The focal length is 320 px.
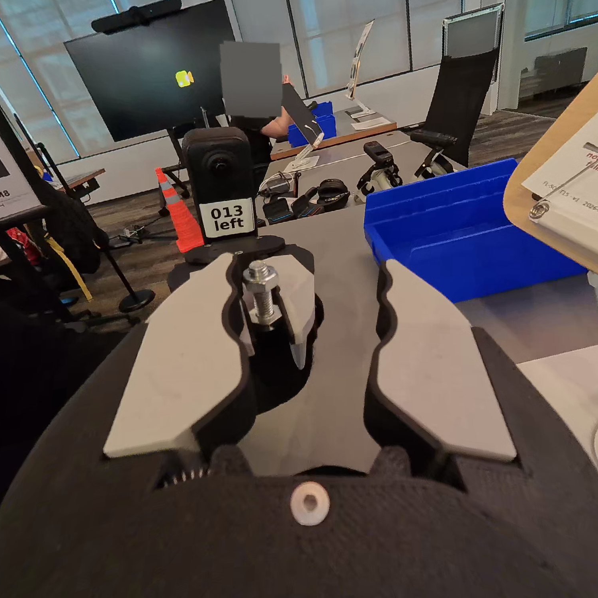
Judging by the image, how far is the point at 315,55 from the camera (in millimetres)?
4222

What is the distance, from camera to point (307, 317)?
14.6cm

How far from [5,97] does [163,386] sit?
6577 millimetres

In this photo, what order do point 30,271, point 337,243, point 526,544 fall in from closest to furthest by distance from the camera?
point 526,544
point 337,243
point 30,271

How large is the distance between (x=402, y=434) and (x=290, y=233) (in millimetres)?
678

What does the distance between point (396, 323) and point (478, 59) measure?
4.419ft

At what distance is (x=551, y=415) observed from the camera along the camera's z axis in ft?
0.222

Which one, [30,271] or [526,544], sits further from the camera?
[30,271]

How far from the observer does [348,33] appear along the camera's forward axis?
13.380 ft

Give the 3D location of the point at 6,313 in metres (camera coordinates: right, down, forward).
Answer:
(-0.297, 0.014, 0.340)

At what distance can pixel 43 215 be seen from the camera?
2.384ft

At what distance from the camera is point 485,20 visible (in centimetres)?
137.8

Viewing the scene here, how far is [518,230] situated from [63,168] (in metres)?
6.309

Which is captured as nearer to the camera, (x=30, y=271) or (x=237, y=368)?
(x=237, y=368)

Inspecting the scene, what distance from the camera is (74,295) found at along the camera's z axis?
262.8cm

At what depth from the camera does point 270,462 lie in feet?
1.005

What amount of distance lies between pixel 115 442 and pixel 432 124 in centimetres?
160.4

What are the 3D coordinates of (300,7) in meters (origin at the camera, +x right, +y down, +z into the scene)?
(0.034, -3.782, 3.918)

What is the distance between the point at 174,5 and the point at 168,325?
4174 mm

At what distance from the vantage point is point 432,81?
14.154ft

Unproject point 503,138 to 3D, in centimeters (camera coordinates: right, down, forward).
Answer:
(222.9, -175.0, 330.1)

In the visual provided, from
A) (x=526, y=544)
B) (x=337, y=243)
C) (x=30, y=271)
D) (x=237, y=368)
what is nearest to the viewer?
(x=526, y=544)
